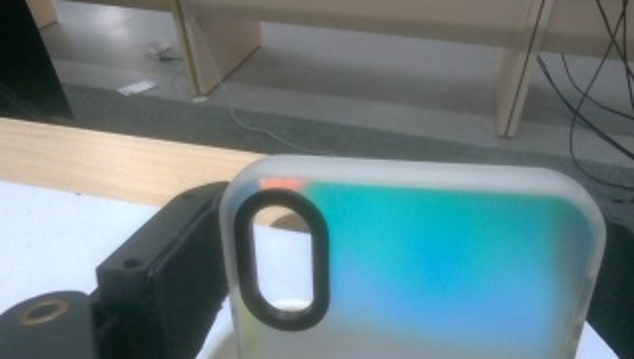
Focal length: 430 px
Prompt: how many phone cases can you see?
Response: there is one phone case.

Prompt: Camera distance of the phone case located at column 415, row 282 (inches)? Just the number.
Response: 2.9

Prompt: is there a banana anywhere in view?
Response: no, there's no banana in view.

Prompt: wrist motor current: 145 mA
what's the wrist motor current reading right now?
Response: 145 mA

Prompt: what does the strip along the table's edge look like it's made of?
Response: light wood or wood laminate

